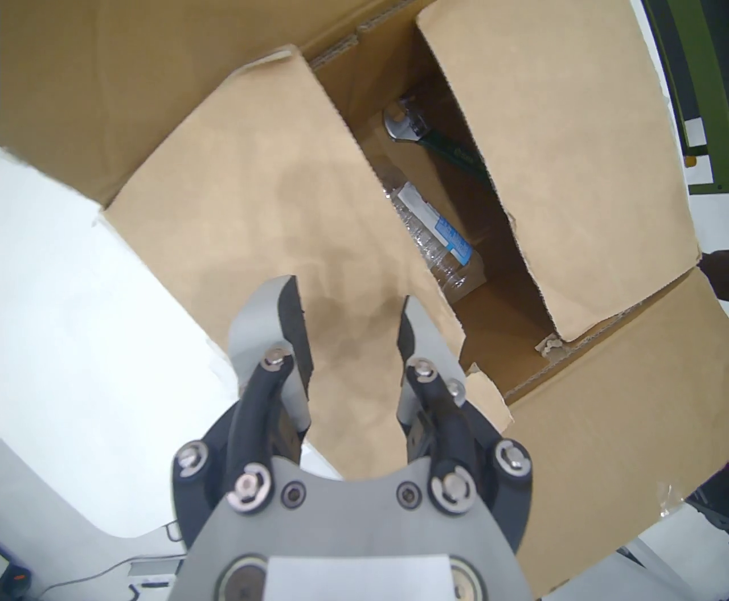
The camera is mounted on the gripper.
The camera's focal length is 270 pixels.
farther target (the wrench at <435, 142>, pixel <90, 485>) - Pixel <90, 485>
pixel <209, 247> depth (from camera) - 0.133 metres
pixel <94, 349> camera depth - 0.300 metres
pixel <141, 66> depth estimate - 0.094 metres
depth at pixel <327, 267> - 0.135 metres
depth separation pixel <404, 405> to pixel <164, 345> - 0.218 metres
